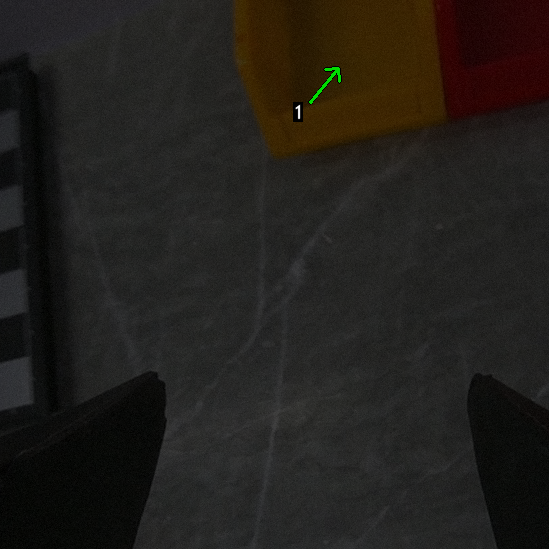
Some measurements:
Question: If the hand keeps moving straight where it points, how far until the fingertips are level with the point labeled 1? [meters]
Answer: About 0.312 meters

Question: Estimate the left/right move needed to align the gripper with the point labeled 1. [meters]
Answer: 0.005 meters right

